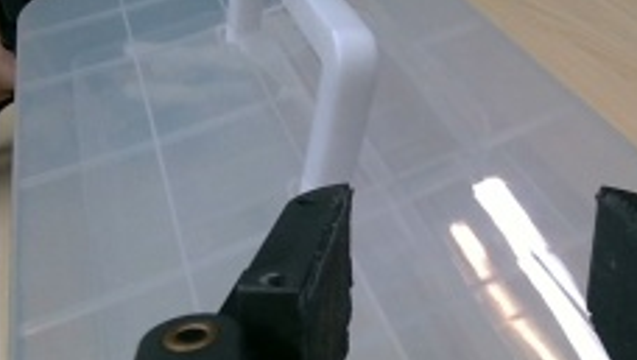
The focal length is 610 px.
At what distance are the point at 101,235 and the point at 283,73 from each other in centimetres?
10.2

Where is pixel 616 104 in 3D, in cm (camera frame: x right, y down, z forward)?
(22.7, -5.8, 43.5)

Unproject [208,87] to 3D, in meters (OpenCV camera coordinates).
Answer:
(-0.045, -0.039, 0.267)

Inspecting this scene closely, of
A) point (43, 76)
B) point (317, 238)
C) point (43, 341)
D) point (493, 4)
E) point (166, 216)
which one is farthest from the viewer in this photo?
point (493, 4)

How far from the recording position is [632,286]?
82mm

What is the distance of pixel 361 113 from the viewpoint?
17.0 centimetres

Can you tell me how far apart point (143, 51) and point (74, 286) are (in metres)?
0.125

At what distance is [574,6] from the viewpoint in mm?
539

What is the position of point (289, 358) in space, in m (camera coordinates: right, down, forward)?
(-0.003, 0.021, 0.072)

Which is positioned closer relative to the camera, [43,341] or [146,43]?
[43,341]

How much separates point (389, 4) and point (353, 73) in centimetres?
14.1

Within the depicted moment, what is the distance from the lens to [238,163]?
23.7 cm

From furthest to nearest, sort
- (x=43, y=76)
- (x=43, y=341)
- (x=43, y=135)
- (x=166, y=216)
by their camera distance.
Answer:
(x=43, y=76), (x=43, y=135), (x=166, y=216), (x=43, y=341)

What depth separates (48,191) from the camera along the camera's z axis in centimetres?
22.8

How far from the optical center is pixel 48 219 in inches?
8.64

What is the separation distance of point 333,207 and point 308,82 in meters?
0.177

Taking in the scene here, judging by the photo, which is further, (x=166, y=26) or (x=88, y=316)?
(x=166, y=26)

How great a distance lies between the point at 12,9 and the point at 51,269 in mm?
260

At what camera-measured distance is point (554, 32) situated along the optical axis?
20.35 inches

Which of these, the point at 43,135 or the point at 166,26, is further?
the point at 166,26

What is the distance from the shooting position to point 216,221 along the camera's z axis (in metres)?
0.218

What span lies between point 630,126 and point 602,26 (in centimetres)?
13.4

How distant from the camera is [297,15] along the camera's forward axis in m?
0.184
